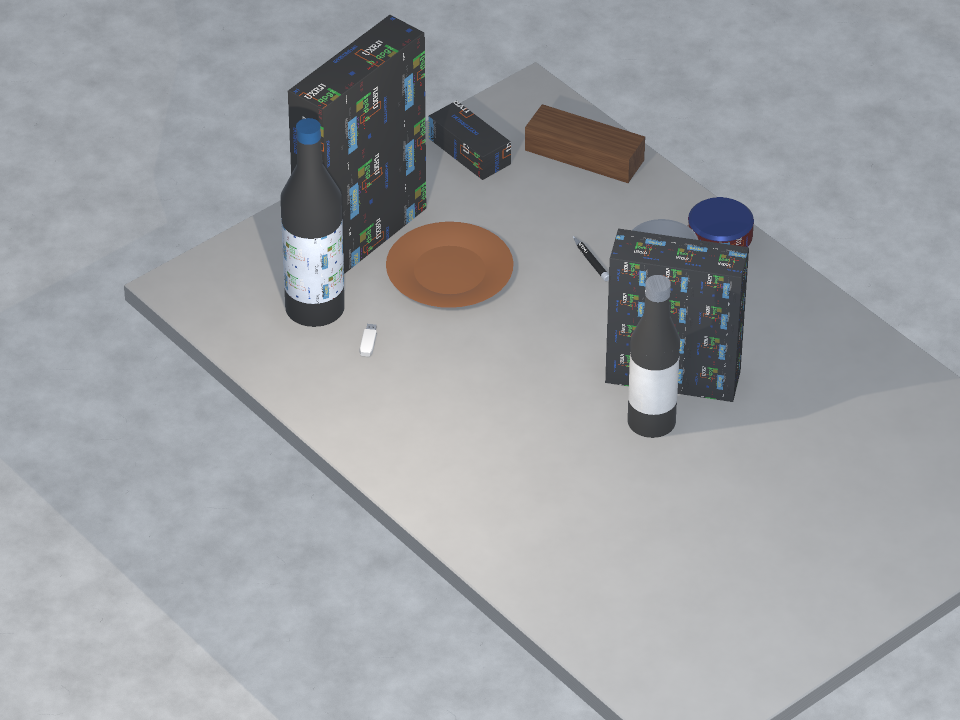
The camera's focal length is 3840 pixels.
camera range to the pen near (592, 259): 495 centimeters
camera range to the block near (585, 143): 506 centimeters
camera range to the surface at (615, 178): 507 centimeters
camera range to the plate near (449, 264): 495 centimeters
camera range to the surface at (384, 69): 479 centimeters
camera range to the bottle near (654, 364): 464 centimeters
